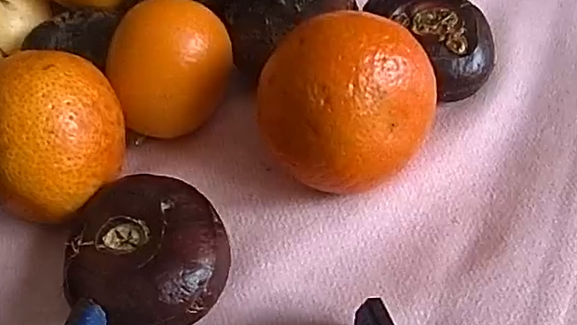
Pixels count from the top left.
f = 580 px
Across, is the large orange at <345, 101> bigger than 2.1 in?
no
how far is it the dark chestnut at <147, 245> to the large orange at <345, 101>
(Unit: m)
around 0.055 m
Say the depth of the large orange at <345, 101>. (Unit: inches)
around 4.9 in
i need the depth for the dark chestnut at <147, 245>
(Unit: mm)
around 130 mm
